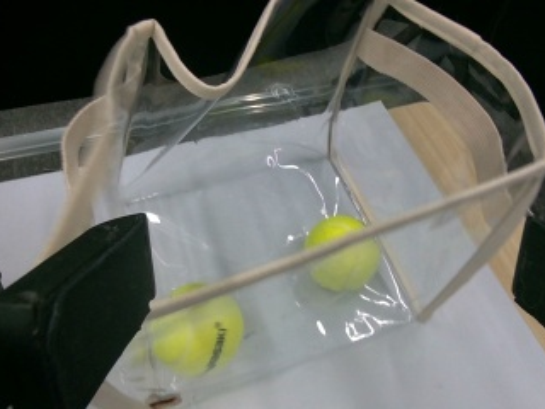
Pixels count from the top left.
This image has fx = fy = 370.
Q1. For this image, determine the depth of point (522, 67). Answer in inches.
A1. The distance between the lens and point (522, 67) is 51.4 inches.

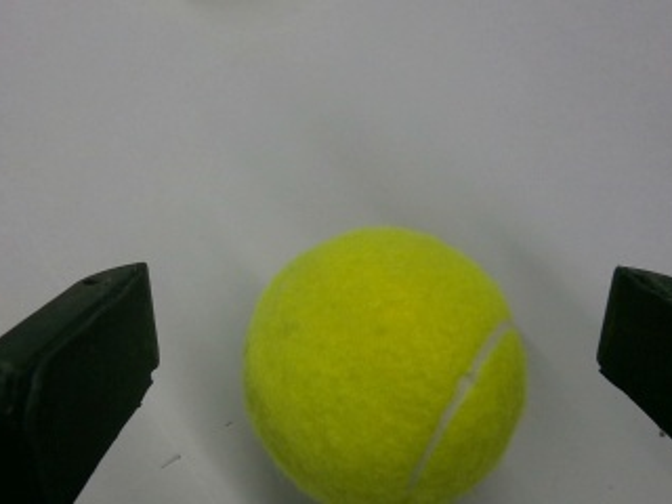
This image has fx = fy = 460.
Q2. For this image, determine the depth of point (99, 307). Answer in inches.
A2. The distance between the lens and point (99, 307) is 2.8 inches.

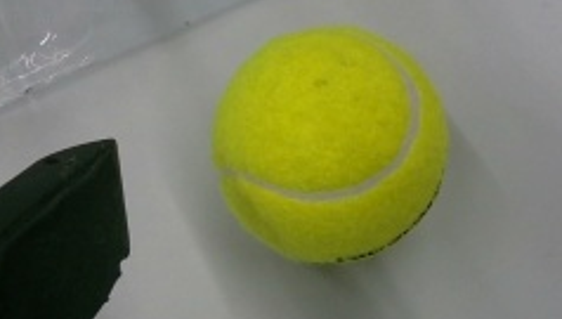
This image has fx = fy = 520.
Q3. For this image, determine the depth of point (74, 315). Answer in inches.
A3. The distance between the lens and point (74, 315) is 2.9 inches.

